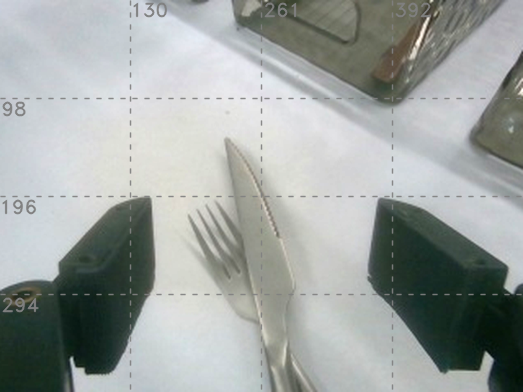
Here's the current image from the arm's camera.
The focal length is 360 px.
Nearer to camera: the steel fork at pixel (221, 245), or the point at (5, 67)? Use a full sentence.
Of the point at (5, 67) and the steel fork at pixel (221, 245), the one nearer the lens is the steel fork at pixel (221, 245).
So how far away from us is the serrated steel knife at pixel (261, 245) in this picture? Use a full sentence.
The photo places the serrated steel knife at pixel (261, 245) at a depth of 7.1 inches.
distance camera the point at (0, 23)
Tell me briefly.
The point at (0, 23) sits 12.8 inches from the camera.
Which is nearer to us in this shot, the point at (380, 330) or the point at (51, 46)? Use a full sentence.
Of the point at (380, 330) and the point at (51, 46), the camera is closer to the point at (380, 330).
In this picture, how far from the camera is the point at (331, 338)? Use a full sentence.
From the lens, the point at (331, 338) is about 6.8 inches away.
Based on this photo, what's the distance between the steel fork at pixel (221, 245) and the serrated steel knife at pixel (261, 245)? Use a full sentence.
The segment joining the steel fork at pixel (221, 245) and the serrated steel knife at pixel (261, 245) has a length of 1.1 inches.
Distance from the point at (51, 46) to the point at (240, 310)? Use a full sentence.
The point at (51, 46) lies at a distance from the point at (240, 310) of about 11.3 inches.
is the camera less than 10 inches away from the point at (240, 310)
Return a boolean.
true
